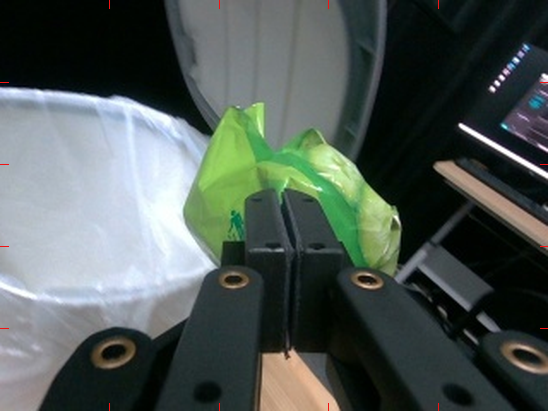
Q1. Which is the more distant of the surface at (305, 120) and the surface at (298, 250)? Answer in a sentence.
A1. I'd go with the surface at (305, 120).

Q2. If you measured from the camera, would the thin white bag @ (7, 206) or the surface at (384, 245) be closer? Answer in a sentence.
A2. That would be the surface at (384, 245).

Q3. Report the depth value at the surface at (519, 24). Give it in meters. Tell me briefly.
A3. 1.667 metres, roughly.

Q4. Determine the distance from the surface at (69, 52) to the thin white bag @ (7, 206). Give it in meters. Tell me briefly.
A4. Close to 0.614 metres.

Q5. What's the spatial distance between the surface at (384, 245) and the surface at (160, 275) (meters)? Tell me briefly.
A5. roughly 0.271 metres

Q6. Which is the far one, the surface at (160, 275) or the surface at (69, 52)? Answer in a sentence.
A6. It would be the surface at (69, 52).

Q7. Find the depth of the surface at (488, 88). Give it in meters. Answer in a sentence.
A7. The depth is 1.539 metres.

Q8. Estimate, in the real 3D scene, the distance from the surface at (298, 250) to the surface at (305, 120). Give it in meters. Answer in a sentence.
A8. The distance is about 0.165 metres.

